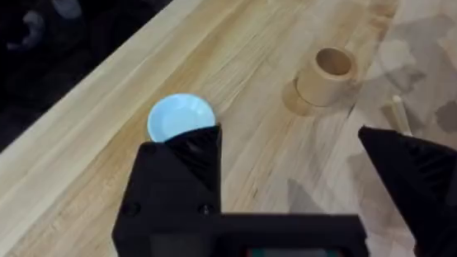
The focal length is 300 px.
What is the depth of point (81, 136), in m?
0.352
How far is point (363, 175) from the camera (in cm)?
35.4
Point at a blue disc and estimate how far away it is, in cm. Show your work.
Pixel: (180, 115)
Edges: (147, 124), (209, 105)
Apparent size = √((209 − 147)² + (124 − 105)²) = 65 px
True size ≈ 7.8 cm
Distance from the camera = focal length × true size / apparent size = 300 × 7.8 / 65 = 36.0 cm
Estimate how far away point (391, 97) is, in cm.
41.6
